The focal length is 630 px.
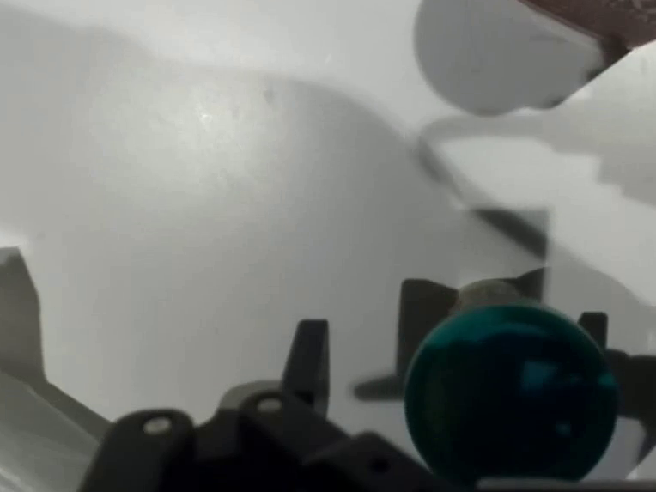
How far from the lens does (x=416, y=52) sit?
0.191 m

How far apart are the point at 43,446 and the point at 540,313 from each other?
165 mm

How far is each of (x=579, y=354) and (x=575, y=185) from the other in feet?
0.222

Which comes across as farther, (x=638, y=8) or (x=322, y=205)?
(x=322, y=205)

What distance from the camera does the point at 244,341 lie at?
0.719 feet

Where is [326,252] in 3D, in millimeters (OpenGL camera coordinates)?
(0, -2, -208)

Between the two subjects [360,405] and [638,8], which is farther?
[360,405]

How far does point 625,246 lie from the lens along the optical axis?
0.191 m

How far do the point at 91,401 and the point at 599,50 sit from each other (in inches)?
8.16

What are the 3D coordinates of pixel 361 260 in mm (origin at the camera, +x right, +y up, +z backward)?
(11, -5, -206)

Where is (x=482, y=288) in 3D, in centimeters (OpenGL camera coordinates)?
(4.9, -1.4, -19.8)

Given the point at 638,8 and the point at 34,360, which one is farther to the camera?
the point at 34,360

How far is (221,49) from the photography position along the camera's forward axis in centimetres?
20.2

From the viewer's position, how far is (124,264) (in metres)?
0.221

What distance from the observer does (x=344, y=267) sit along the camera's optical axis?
0.208 m

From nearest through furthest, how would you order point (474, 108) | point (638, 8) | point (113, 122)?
point (638, 8) → point (474, 108) → point (113, 122)

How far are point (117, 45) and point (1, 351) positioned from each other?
0.117 meters

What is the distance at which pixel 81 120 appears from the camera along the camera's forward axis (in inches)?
8.43

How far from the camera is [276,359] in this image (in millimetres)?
218

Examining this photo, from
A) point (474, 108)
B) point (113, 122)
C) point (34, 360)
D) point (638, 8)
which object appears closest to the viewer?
point (638, 8)

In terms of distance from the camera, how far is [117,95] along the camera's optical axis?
21.0 cm

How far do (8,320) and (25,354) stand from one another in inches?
0.52

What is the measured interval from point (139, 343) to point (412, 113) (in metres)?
0.123
